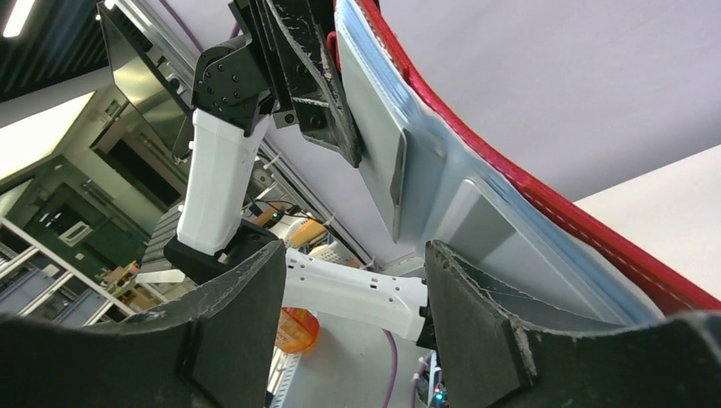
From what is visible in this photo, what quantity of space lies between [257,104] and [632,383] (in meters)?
0.318

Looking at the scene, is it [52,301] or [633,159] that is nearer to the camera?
[633,159]

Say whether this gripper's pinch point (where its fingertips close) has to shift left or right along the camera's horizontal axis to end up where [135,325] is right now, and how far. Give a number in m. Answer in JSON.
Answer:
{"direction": "left", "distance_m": 0.038}

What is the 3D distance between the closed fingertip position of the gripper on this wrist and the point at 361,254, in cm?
68.6

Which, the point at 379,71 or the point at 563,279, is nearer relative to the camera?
the point at 563,279

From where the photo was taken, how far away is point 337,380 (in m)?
0.668

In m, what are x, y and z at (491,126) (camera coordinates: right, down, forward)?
(0.226, -0.134, 0.622)

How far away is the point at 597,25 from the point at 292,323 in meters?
0.730

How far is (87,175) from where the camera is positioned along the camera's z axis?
430.9cm

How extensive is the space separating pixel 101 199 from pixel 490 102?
505.2 cm

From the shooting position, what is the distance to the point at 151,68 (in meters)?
0.537

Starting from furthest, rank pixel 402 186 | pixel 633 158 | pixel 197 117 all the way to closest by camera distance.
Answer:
1. pixel 633 158
2. pixel 197 117
3. pixel 402 186

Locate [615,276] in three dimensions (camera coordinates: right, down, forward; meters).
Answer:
(0.055, 0.015, 0.078)

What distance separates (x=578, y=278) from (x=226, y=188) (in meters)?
0.350

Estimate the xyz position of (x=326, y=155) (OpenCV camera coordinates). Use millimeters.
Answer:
(-63, -97, 727)

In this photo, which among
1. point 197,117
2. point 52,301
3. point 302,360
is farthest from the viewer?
point 52,301

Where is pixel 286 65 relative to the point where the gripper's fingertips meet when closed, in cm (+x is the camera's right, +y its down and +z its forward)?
(-3.9, -9.6, 5.7)

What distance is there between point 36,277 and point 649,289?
3.754m

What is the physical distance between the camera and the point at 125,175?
4.523m

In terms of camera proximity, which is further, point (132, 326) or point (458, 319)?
point (458, 319)

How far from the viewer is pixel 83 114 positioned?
429.9 cm

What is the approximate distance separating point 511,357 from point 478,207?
0.047 metres

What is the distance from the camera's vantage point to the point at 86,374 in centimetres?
4.5

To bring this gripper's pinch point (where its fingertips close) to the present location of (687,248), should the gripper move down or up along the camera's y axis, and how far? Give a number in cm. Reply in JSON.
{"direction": "down", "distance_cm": 3.6}

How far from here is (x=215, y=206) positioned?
1.282 ft

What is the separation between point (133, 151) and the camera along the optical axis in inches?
179.27

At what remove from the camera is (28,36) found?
9.313 ft
